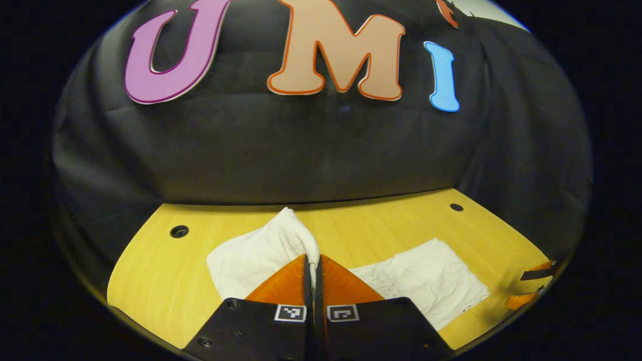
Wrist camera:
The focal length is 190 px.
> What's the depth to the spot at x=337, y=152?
Looks like 42.0 centimeters.
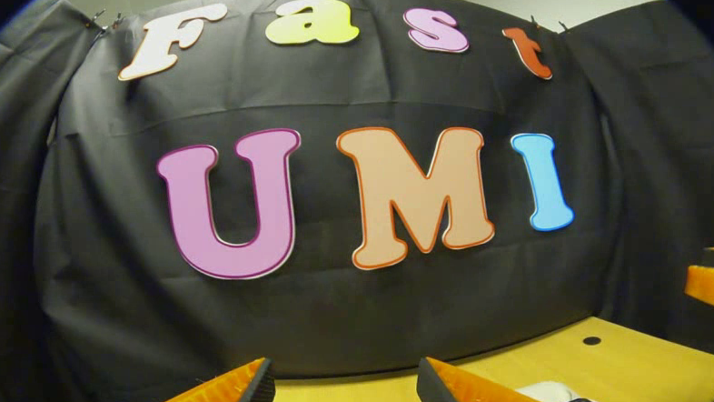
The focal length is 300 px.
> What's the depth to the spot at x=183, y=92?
Looks like 51.3 centimeters.
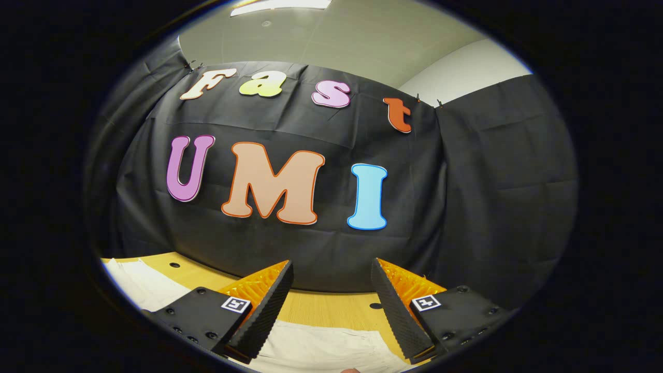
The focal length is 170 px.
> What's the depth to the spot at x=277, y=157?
Looks like 54.2 centimeters.
